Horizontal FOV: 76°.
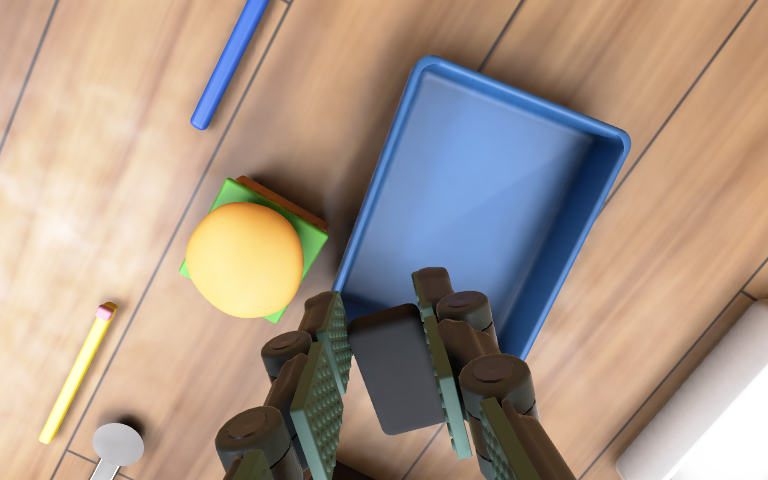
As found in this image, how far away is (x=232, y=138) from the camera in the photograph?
0.32 m

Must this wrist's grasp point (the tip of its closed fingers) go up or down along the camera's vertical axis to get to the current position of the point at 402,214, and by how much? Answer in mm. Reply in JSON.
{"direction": "up", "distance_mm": 49}

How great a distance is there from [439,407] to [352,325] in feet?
0.15

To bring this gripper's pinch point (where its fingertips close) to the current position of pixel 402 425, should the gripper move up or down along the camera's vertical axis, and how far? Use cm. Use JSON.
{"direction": "down", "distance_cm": 3.8}

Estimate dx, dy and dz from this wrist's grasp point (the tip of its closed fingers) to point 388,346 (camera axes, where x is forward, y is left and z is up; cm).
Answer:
(0.9, -0.2, -0.6)

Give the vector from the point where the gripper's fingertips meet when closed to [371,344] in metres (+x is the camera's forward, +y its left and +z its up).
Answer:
(0.009, 0.004, -0.005)

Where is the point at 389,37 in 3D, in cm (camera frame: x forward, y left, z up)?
(30.2, -0.3, 12.4)

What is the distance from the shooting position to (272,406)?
123mm

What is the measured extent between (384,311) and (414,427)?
0.05 metres

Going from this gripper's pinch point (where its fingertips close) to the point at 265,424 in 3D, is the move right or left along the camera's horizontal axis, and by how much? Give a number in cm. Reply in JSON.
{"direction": "left", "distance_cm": 2.6}

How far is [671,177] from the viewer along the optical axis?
12.85 inches

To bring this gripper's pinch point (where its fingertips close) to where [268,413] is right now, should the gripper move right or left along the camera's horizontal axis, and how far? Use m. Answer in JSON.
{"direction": "left", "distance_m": 0.027}

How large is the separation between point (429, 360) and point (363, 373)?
0.081 feet

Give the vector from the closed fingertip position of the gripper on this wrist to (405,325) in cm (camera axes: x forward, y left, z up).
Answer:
(0.7, -0.8, 0.2)

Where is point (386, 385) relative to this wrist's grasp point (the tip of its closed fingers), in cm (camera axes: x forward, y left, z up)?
(1.3, -0.1, -2.1)

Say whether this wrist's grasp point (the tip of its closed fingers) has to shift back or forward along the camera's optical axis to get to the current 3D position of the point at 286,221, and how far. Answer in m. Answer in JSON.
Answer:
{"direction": "forward", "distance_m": 0.117}

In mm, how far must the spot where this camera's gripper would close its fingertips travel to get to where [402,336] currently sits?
11

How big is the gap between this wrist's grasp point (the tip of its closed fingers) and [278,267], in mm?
131

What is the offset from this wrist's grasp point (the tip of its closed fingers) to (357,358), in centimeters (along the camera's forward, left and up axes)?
(1.2, 0.9, -1.1)

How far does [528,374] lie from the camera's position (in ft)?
0.35
